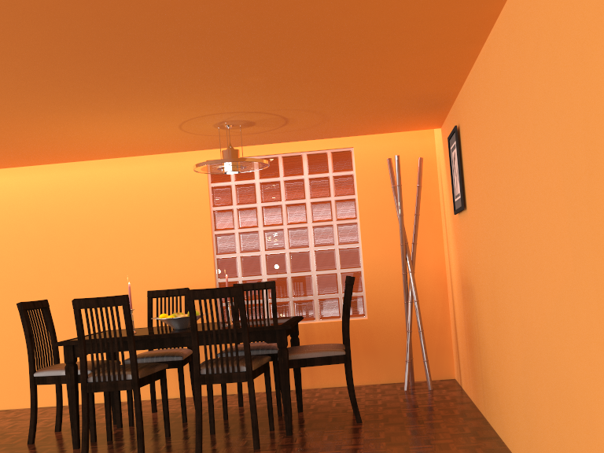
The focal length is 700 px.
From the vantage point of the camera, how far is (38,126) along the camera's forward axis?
3.71 metres

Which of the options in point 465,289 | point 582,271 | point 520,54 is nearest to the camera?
point 582,271

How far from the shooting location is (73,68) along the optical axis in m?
2.80

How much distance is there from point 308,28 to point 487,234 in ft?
4.10

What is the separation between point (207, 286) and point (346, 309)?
160 cm

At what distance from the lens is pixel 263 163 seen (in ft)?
12.9

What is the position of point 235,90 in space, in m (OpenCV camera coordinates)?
(-0.31, -0.64, 3.29)

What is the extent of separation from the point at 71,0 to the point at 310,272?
10.4ft

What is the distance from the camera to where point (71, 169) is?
5.26 meters

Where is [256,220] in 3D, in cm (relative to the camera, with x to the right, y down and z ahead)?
(-33, -4, 512)

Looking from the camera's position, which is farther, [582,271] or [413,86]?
[413,86]

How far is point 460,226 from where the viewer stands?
4010 millimetres

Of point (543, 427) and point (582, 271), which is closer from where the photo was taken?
point (582, 271)

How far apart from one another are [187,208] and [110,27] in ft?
9.29

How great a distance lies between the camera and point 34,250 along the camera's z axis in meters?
5.25

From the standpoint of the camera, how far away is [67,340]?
375 centimetres

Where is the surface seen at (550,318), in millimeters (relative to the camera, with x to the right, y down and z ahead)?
(766, 282, 2118)

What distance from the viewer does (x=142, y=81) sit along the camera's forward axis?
3.04m

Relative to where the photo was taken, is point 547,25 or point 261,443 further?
point 261,443

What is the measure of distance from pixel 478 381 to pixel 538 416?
4.59 ft

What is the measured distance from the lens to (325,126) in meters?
4.25

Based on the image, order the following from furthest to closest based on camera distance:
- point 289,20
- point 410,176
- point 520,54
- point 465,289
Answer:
point 410,176 → point 465,289 → point 289,20 → point 520,54

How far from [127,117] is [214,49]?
1143 mm
